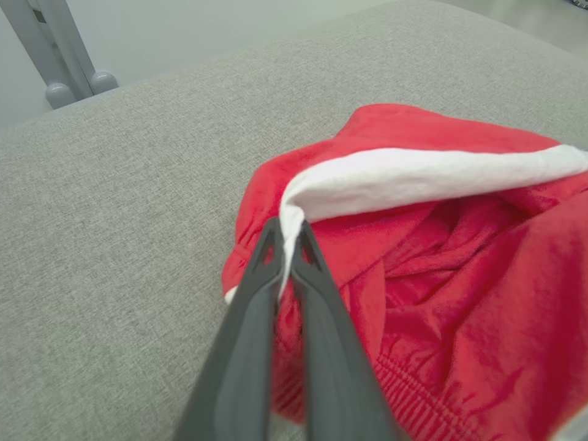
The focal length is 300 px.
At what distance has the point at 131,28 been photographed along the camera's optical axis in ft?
1.478

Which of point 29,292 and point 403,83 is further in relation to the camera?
point 403,83

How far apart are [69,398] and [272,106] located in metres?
0.215

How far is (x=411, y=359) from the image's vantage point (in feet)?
0.394

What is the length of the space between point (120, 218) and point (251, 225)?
3.34 inches

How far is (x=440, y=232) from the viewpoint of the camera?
0.154 metres

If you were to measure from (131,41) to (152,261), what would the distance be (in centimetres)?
48.7

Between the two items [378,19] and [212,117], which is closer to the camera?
[212,117]

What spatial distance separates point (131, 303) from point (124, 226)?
46 millimetres

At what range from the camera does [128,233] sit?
156 millimetres

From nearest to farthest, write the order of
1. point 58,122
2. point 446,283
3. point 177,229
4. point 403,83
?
point 446,283, point 177,229, point 58,122, point 403,83

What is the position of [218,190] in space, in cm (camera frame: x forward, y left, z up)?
(17.9, 4.6, 1.9)

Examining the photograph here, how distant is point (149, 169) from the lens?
18.4cm

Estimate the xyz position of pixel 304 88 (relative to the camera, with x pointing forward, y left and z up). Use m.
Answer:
(0.255, -0.009, 0.115)

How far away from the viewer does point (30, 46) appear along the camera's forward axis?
15.16 inches

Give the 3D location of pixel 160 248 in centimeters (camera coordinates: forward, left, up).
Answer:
(15.3, 7.0, -1.5)

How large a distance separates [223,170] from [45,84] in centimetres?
45.9

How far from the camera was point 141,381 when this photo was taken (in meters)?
0.120

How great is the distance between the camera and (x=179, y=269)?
0.486ft

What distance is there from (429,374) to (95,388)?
13.2 cm

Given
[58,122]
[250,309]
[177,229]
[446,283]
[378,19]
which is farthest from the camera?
[378,19]

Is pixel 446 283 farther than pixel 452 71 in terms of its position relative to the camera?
No

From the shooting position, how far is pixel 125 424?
0.111m
